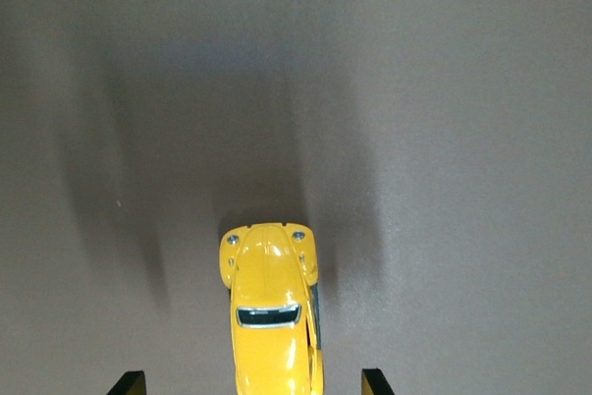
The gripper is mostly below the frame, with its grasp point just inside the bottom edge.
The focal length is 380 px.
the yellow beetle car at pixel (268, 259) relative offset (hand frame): right: 0.2 in; up: 2.0 in; back: 0.1 in
